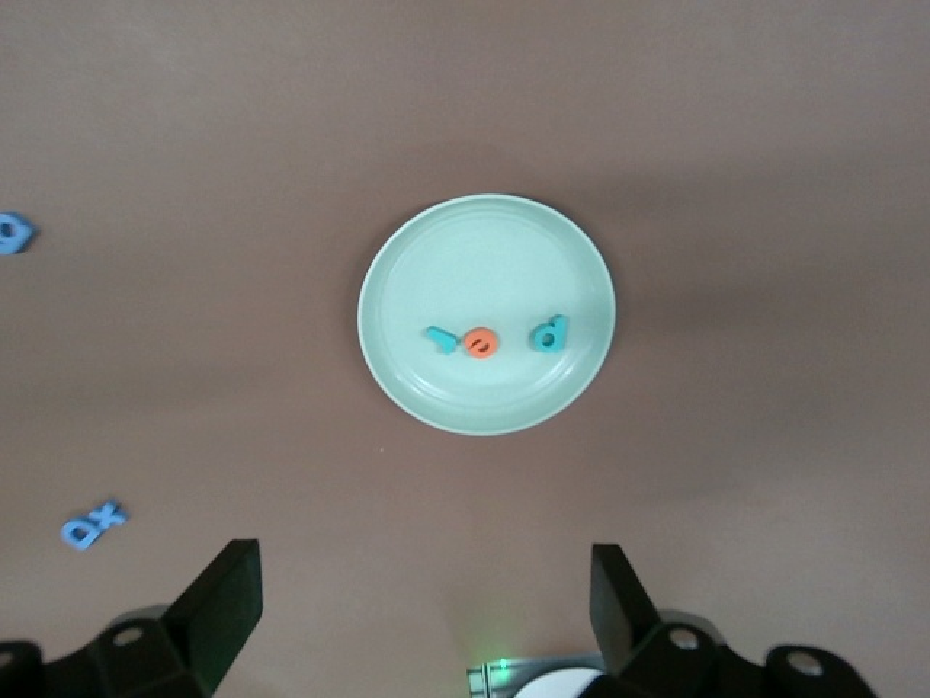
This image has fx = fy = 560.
Input: Are the gripper fingertips closer than 17 centimeters to the green plate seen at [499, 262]? Answer yes or no.
Output: No.
